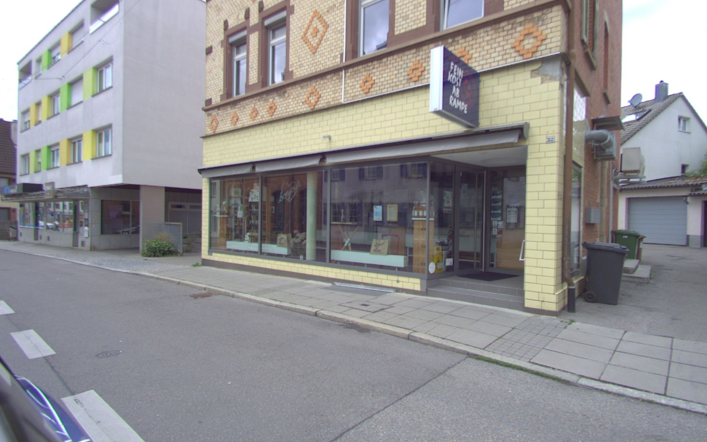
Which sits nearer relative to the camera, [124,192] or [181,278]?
[181,278]

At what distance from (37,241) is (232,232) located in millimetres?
21849

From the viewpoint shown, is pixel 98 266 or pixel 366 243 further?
pixel 98 266

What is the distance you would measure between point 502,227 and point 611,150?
290 cm

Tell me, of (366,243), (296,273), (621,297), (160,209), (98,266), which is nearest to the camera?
(621,297)

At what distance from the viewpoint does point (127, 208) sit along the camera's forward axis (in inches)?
826

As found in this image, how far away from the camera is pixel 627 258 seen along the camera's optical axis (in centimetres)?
648

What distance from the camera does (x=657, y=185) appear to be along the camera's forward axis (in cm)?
1975

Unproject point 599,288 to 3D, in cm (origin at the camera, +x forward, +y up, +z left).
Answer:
(669, -115, -432)

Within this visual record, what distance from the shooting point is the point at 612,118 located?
8.52 meters

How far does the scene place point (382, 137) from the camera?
7.73 m

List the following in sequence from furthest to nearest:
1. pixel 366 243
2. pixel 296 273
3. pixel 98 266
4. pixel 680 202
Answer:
pixel 680 202 > pixel 98 266 > pixel 366 243 > pixel 296 273

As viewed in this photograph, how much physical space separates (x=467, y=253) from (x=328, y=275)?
11.4 ft

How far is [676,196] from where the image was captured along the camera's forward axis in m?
19.4

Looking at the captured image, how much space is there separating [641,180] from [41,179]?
104ft

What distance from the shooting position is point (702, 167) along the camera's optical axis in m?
24.9

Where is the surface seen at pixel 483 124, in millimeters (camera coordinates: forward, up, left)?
(6448, 1581, -2203)

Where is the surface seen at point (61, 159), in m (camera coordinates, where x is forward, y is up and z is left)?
(21.79, 3.44, 16.77)

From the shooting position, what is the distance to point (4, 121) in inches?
1498

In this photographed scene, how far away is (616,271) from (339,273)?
520cm

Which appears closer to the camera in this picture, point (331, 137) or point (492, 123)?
point (492, 123)

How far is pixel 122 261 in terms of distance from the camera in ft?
47.6

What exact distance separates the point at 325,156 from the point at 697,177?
75.9ft
